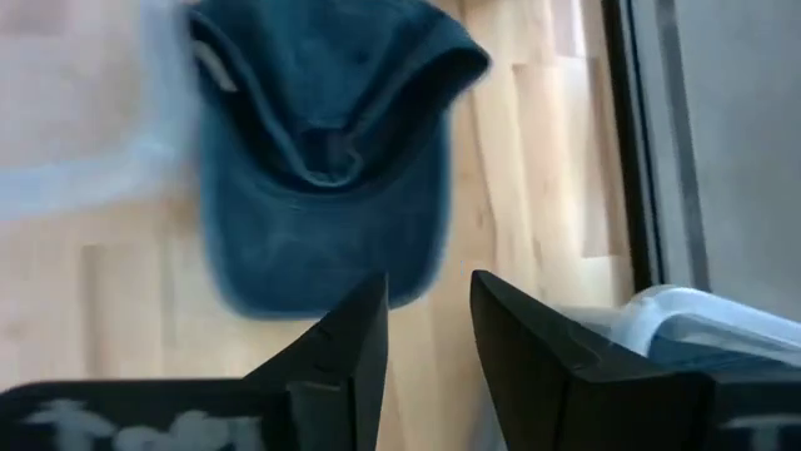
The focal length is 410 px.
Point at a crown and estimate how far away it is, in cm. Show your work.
Position in the image: (318, 149)
Opposite edges: (214, 96), (456, 96)
Span in pixels = 456 - 214 = 242 px
Physical span ≈ 14.8 cm
Distance = focal length × physical span / span in pixels = 410 × 14.8 / 242 = 25.1 cm
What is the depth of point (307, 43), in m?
0.253
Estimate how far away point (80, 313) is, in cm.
24.4
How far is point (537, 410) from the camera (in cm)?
6.9
